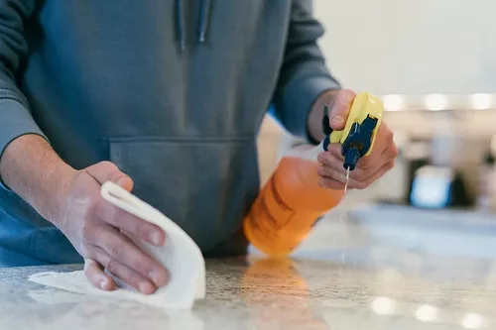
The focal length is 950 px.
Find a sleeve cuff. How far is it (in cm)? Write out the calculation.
Location: (305, 102)
Edge pixels: (290, 131), (317, 76)
Apparent span = √((317 − 290)² + (131 − 76)²) = 61 px
Physical span ≈ 9.5 cm
Distance = focal length × physical span ÷ apparent span = 950 × 9.5 ÷ 61 = 148.0 cm
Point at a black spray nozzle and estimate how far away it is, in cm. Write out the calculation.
Location: (358, 142)
Edge pixels: (344, 167), (371, 117)
Apparent span = √((371 − 344)² + (167 − 117)²) = 57 px
Physical span ≈ 7.0 cm
Distance = focal length × physical span ÷ apparent span = 950 × 7.0 ÷ 57 = 116.7 cm
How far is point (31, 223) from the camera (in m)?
1.30
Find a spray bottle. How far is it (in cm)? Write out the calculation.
Location: (301, 181)
Edge pixels: (255, 245), (378, 98)
Apparent span = √((378 − 255)² + (245 − 98)²) = 192 px
Physical span ≈ 27.7 cm
Distance = focal length × physical span ÷ apparent span = 950 × 27.7 ÷ 192 = 137.1 cm
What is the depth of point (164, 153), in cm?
131.3
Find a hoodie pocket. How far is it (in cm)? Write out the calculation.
Location: (192, 180)
Edge pixels: (109, 149), (252, 202)
Apparent span = √((252 − 109)² + (202 − 149)²) = 153 px
Physical span ≈ 21.8 cm
Distance = focal length × physical span ÷ apparent span = 950 × 21.8 ÷ 153 = 135.4 cm
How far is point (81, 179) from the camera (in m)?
1.07
